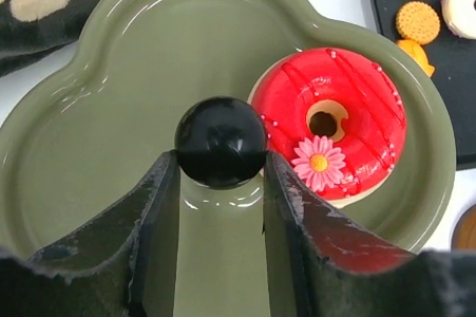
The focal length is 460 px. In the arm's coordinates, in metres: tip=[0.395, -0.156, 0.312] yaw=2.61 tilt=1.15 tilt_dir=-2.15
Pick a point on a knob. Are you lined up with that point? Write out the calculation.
Knob: at (220, 134)
Going straight down, the gripper lands at: (222, 162)
Offset right in the picture ≈ -0.003 m
Offset up in the picture ≈ 0.004 m
Picture right, in the arm's axes = (cos(yaw), sin(yaw)) = (cos(2.61), sin(2.61)) = (-0.862, 0.507)
Picture up, in the arm's axes = (-sin(yaw), cos(yaw)) = (-0.507, -0.862)
Move = offset right · picture right + offset up · picture up = -0.003 · (-0.862, 0.507) + 0.004 · (-0.507, -0.862) = (0.001, -0.005) m
Target = tip + move = (0.395, -0.156) + (0.001, -0.005) = (0.396, -0.161) m
Length of the move = √(0.001² + (-0.005)²) = 0.005 m
Lined up (within 0.02 m)? 0.005 < 0.02, so yes
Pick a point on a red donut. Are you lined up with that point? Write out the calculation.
Red donut: at (325, 100)
Going straight down, the gripper lands at: (222, 162)
Offset right in the picture ≈ 0.044 m
Offset up in the picture ≈ 0.028 m
Picture right, in the arm's axes = (cos(yaw), sin(yaw)) = (cos(2.61), sin(2.61)) = (-0.862, 0.507)
Picture up, in the arm's axes = (-sin(yaw), cos(yaw)) = (-0.507, -0.862)
Move = offset right · picture right + offset up · picture up = 0.044 · (-0.862, 0.507) + 0.028 · (-0.507, -0.862) = (-0.052, -0.002) m
Target = tip + move = (0.395, -0.156) + (-0.052, -0.002) = (0.343, -0.158) m
Length of the move = √((-0.052)² + (-0.002)²) = 0.052 m
Lined up (within 0.02 m)? 0.052 ≥ 0.02, so no
